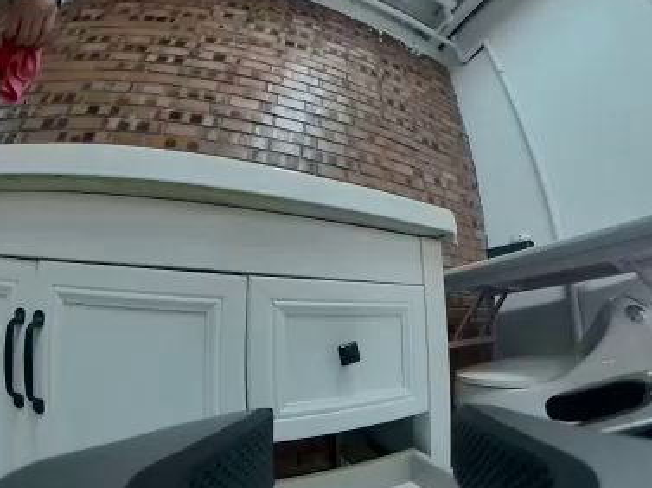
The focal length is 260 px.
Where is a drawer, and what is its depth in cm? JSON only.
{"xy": [301, 321], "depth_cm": 34.8}
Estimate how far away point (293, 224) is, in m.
0.36
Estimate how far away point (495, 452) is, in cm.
6.1
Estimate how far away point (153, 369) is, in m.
0.26
